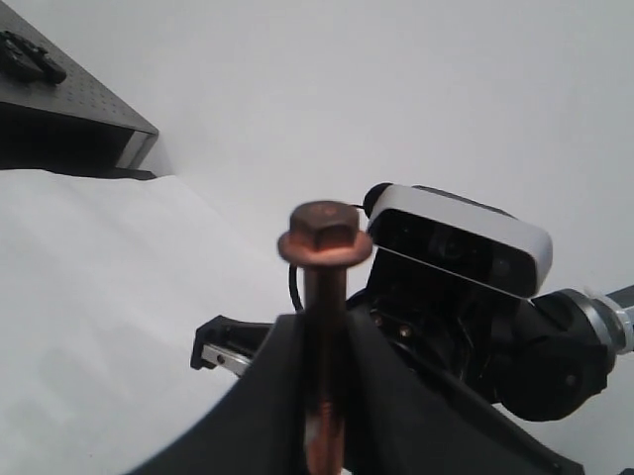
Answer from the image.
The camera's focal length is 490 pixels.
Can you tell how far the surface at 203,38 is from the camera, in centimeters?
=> 78.7
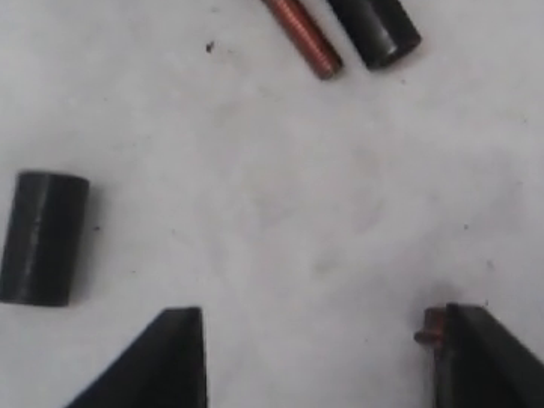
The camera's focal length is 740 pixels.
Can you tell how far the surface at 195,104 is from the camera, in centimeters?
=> 21.2
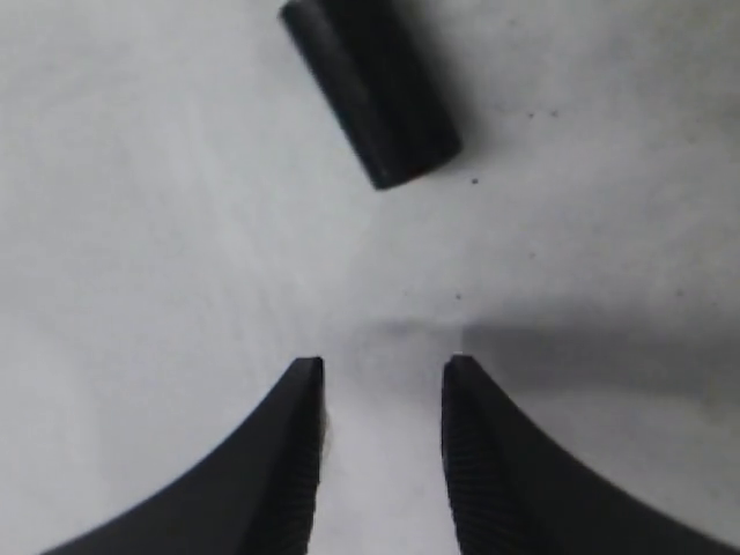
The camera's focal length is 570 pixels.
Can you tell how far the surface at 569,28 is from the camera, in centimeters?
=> 8.5
